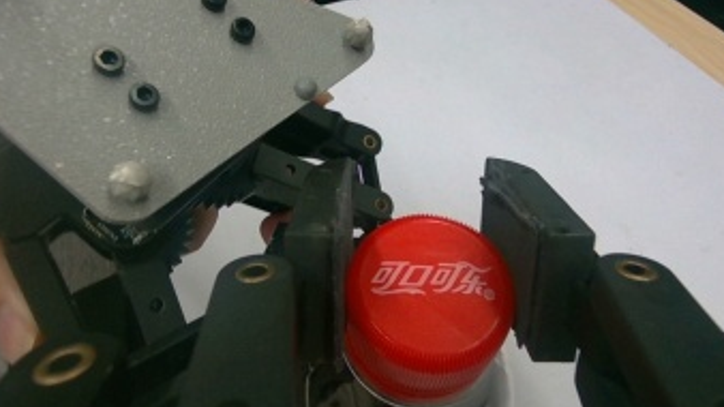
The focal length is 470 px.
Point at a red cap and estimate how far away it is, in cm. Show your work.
Pixel: (399, 330)
Edges: (348, 311), (513, 311)
Size in the image = 513 − 348 = 165 px
Actual size ≈ 2.9 cm
Distance from the camera = focal length × actual size / size in the image = 470 × 2.9 / 165 = 8.3 cm
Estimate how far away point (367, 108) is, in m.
0.394
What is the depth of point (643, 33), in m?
0.455
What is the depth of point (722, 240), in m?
0.311
